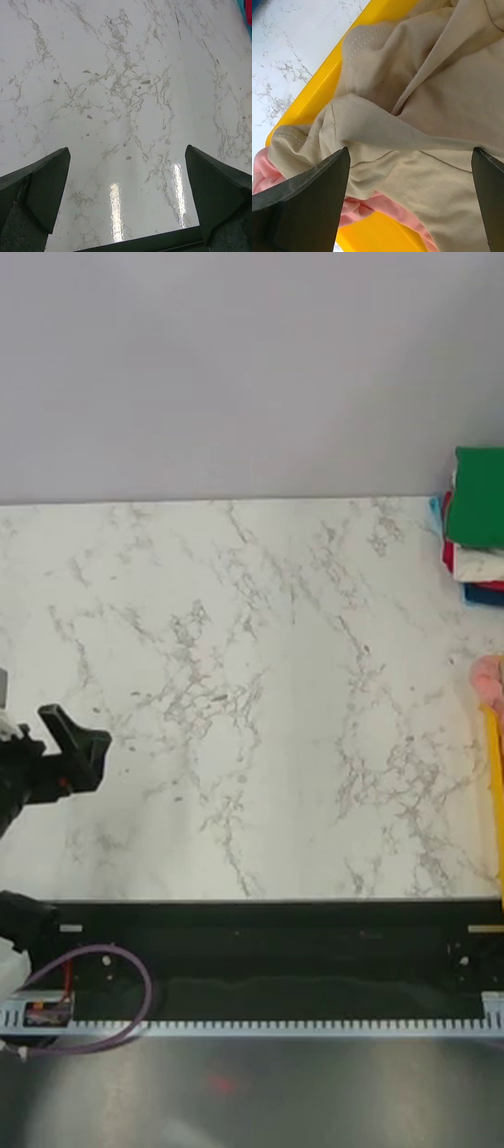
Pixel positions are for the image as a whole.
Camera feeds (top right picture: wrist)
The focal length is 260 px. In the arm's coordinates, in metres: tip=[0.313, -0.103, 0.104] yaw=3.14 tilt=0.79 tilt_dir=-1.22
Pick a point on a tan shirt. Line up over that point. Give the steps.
Tan shirt: at (486, 93)
Spot straight below the gripper: (417, 149)
Error right in the image ≈ 0.040 m
Error up in the image ≈ 0.036 m
Image right, in the arm's axes = (cos(yaw), sin(yaw)) = (cos(3.14), sin(3.14)) = (-1.000, 0.002)
Image up, in the arm's axes = (-sin(yaw), cos(yaw)) = (-0.002, -1.000)
Move = error right × image right + error up × image up = 0.040 × (-1.000, 0.002) + 0.036 × (-0.002, -1.000) = (-0.040, -0.036) m
Goal = tip + move = (0.313, -0.103) + (-0.040, -0.036) = (0.273, -0.139) m
Distance to move = √((-0.040)² + (-0.036)²) = 0.054 m
Already lined up (within 0.02 m)? 0.054 ≥ 0.02, so no
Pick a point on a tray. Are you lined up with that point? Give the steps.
Tray: at (375, 247)
Spot straight below the gripper: (417, 149)
Error right in the image ≈ -0.051 m
Error up in the image ≈ -0.101 m
Image right, in the arm's axes = (cos(yaw), sin(yaw)) = (cos(3.14), sin(3.14)) = (-1.000, 0.002)
Image up, in the arm's axes = (-sin(yaw), cos(yaw)) = (-0.002, -1.000)
Move = error right × image right + error up × image up = -0.051 × (-1.000, 0.002) + (-0.101) × (-0.002, -1.000) = (0.051, 0.101) m
Goal = tip + move = (0.313, -0.103) + (0.051, 0.101) = (0.364, -0.002) m
Distance to move = √(0.051² + 0.101²) = 0.113 m
Lined up (within 0.02 m)? 0.113 ≥ 0.02, so no
